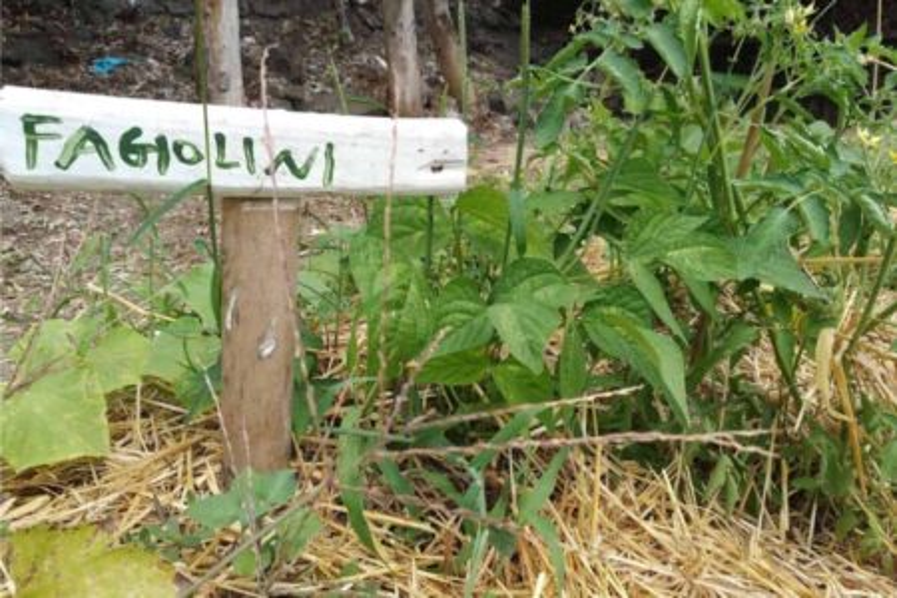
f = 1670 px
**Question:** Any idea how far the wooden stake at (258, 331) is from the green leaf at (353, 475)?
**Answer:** around 0.14 meters

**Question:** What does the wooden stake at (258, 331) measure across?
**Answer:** around 0.05 meters

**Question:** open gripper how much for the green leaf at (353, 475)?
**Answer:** around 0.02 meters

